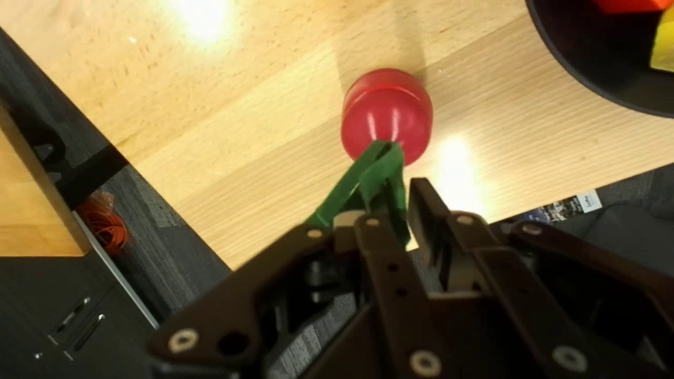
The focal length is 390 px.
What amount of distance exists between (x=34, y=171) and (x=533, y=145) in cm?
63.1

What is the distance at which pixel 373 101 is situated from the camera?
7.70 inches

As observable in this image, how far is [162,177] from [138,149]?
2.7 centimetres

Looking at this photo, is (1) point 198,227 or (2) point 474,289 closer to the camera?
(2) point 474,289

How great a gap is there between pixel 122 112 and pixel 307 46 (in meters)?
0.150

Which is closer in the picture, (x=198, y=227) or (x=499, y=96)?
(x=499, y=96)

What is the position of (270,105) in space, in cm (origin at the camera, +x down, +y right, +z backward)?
(-5.7, -4.5, -25.7)

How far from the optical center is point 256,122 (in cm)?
26.6

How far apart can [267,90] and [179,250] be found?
5.371 ft

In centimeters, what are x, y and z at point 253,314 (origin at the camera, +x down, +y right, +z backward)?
(2.8, -1.9, -8.7)

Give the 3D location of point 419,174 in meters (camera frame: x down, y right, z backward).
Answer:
(-0.012, 0.056, -0.266)

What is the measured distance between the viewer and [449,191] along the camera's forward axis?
0.270 m

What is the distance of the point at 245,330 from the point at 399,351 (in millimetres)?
33

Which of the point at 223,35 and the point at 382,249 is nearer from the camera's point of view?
the point at 382,249

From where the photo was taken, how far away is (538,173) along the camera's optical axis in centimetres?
25.1

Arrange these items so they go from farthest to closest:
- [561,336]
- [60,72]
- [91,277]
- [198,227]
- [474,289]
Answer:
[91,277], [198,227], [60,72], [474,289], [561,336]

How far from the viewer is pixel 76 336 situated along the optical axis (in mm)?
1430

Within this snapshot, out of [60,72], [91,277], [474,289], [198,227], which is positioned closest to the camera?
[474,289]

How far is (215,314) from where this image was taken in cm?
8.7

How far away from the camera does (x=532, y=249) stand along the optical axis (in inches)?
4.48

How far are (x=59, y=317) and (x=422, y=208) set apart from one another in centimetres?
165.6

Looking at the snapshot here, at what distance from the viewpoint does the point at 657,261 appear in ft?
3.390

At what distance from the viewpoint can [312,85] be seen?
0.244m
